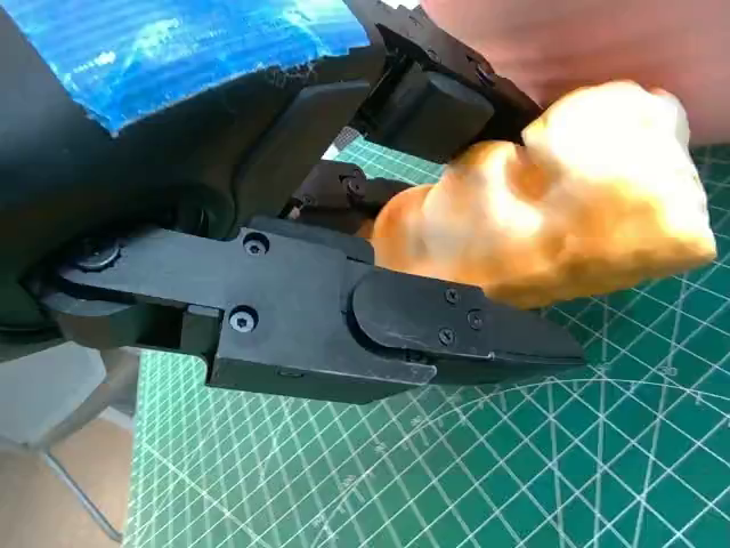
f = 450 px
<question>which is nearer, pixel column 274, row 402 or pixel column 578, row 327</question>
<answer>Pixel column 578, row 327</answer>
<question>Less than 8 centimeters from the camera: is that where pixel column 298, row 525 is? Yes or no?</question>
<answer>No</answer>
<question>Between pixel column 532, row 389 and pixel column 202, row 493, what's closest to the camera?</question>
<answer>Pixel column 532, row 389</answer>
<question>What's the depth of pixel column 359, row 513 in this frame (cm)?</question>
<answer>About 14 centimeters</answer>
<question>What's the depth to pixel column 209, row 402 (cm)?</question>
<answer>About 24 centimeters</answer>
